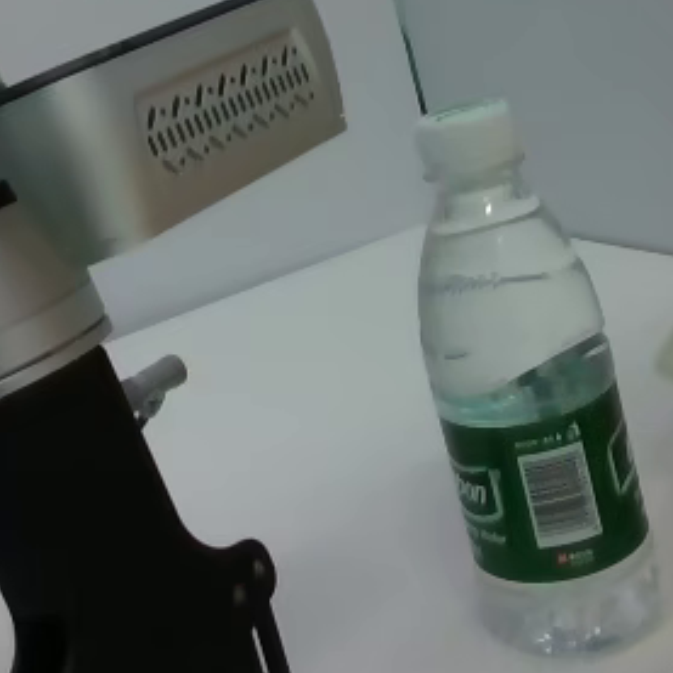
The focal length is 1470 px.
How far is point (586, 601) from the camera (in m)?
0.468
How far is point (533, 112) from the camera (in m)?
0.940
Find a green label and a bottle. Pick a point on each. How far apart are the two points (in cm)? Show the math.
Green label: at (547, 487), depth ~ 46.2 cm
Bottle: at (513, 341), depth ~ 46.0 cm
Difference across the image ~ 4.7 cm
Depth difference = 46.2 - 46.0 = 0.2 cm
Total distance = sqrt(difference across the image**2 + depth difference**2) = sqrt(4.7**2 + 0.2**2) = 4.7 cm
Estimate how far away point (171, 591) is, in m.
0.385
